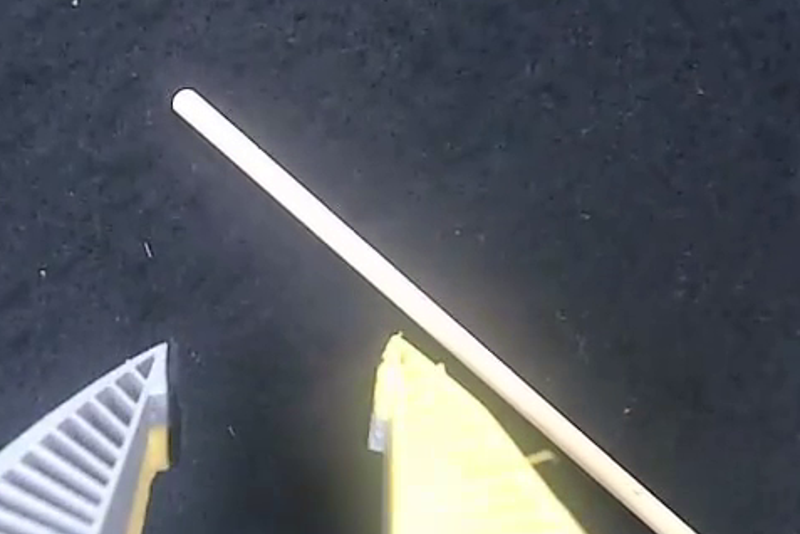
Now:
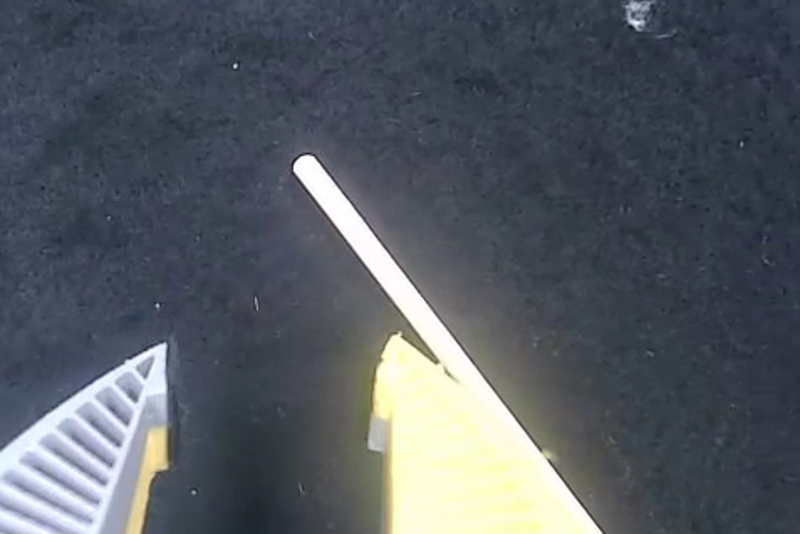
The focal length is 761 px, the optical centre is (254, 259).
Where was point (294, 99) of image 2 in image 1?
[146, 25]
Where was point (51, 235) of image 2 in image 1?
out of view
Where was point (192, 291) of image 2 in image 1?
[76, 251]
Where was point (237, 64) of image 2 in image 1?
[76, 0]
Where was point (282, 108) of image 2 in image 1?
[135, 37]
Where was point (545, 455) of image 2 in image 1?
[490, 347]
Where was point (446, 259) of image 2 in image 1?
[345, 162]
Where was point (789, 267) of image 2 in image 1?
[728, 93]
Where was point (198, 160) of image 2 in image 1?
[55, 111]
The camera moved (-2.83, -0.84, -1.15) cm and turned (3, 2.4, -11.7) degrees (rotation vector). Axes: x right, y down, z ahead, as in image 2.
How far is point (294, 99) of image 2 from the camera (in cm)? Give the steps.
In image 1: (146, 25)
Lens distortion: small
With the camera's turn undone = (146, 25) rotated by (-3, -2.4, 11.7) degrees = (161, 47)
Parallax in x = 161 - 294 = -133 px
Pixels from centre = 161 - 254 = -93 px
Depth = (focal length * move right - pixels from centre * move ahead) / parallax = (761 * (-2.83) - (-93) * (-1.15)) / (-133) = (-2153.63 - 106.95) / (-133) = -2260.58 / (-133) = 17.0 cm
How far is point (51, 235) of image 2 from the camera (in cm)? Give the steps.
In image 1: out of view, so can't triangulate
Estimated depth ~ 15.8 cm
